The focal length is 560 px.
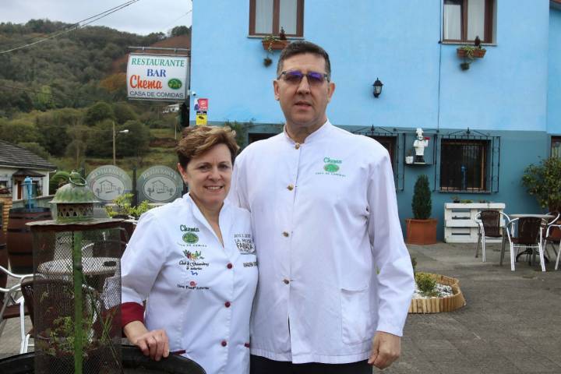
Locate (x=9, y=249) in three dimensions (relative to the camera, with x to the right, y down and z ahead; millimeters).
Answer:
(-3104, 719, 6406)

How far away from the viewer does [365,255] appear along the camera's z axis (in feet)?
6.87

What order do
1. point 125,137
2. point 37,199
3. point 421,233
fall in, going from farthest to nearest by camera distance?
point 125,137
point 37,199
point 421,233

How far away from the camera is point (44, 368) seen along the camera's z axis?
1682mm

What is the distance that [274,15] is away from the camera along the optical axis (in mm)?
12484

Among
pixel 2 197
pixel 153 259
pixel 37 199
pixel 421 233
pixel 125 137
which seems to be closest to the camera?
pixel 153 259

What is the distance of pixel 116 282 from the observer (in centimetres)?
183

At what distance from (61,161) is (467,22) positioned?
43078 mm

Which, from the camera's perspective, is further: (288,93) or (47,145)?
(47,145)

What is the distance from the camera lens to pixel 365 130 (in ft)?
41.0

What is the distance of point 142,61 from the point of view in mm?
12125

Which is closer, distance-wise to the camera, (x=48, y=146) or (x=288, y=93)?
(x=288, y=93)

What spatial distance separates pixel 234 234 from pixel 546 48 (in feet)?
42.0

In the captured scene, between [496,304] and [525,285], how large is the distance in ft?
4.38

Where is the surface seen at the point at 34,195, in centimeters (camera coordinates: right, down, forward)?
(-1056, 35, 2402)

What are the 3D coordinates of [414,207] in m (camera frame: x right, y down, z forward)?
(2.87, 0.44, 11.98)

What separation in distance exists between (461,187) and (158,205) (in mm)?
7632

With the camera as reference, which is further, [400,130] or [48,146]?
[48,146]

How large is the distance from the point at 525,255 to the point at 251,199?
30.7ft

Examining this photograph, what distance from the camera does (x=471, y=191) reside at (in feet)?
41.4

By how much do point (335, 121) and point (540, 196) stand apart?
4.80 meters

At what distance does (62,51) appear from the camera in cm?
4450

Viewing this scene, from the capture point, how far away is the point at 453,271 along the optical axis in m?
8.43
